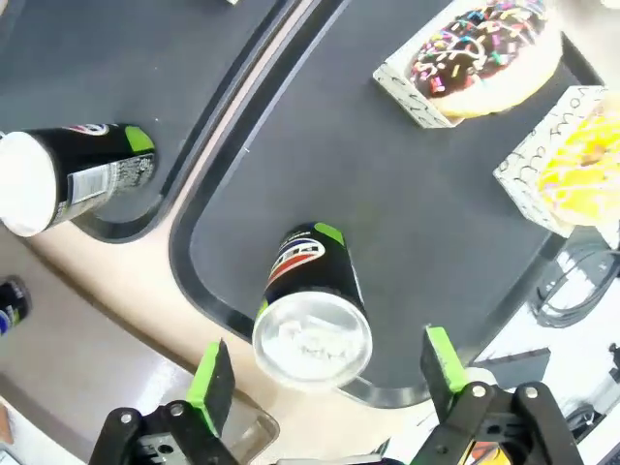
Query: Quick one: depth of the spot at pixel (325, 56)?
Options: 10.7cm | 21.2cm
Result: 21.2cm
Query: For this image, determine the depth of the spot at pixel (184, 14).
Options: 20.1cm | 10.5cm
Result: 20.1cm
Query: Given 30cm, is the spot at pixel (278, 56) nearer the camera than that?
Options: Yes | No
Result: Yes
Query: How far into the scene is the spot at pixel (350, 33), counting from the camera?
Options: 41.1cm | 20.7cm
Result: 20.7cm
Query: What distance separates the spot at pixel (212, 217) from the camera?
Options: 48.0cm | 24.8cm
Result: 24.8cm
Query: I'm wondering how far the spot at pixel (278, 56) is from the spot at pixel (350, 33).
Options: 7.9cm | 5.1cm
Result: 5.1cm
